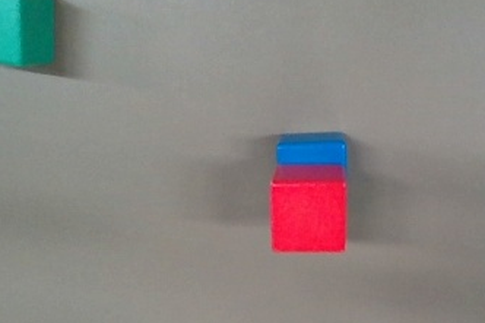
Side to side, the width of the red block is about 1.9 inches.
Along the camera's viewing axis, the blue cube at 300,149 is 15.8 inches out.
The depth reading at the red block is 14.2 inches.
